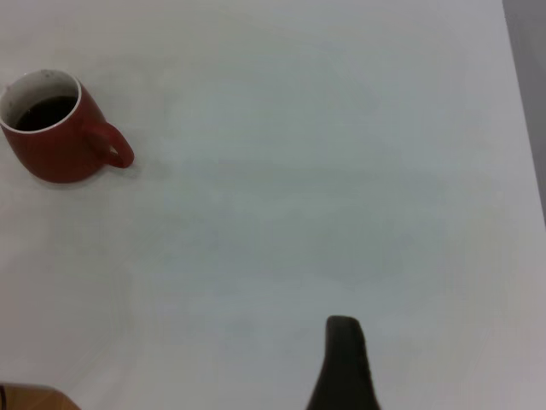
1. Between point <49, 366> and point <274, 104>, which is at greater depth?
point <274, 104>
2. Give me the depth of the cup @ <55, 137>. Give it in centimetres.
50.3 centimeters
3. Looking at this photo, is point <62, 244> or point <403, 23> farther from where the picture was taken?
point <403, 23>
4. distance camera point <190, 52>
Give it in centimetres.
64.6 centimeters
5. Work out how far point <99, 207> is from the cup @ <55, 137>. Give it in centimetres.
8.2 centimeters
6. what is distance of point <99, 207> to the camera
Give it in centimetres.
54.1 centimeters
7. How far is point <103, 101> to point <190, 52> (centimetres)?
12.4 centimeters
8. Distance from camera to point <103, 101>: does it exceed 30 centimeters? Write 1 for yes and 0 for no.
1
